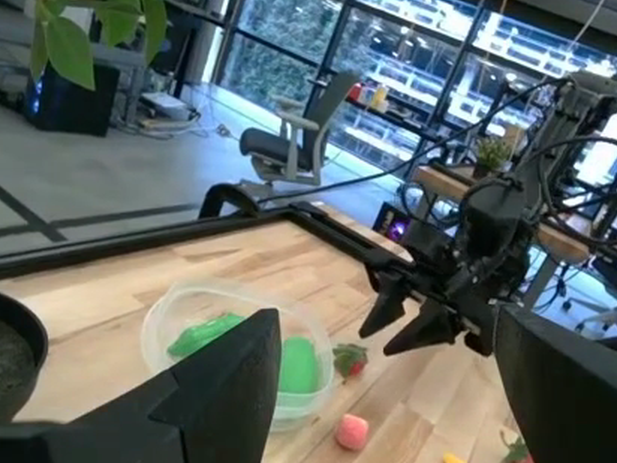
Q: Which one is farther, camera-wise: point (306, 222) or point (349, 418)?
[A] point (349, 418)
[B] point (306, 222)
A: B
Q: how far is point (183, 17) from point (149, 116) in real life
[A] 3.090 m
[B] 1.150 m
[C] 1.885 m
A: B
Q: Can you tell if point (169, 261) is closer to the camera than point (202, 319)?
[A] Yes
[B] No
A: B
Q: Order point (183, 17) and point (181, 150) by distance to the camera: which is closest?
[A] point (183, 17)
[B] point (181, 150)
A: B
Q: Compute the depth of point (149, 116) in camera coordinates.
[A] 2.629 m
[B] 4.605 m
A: B
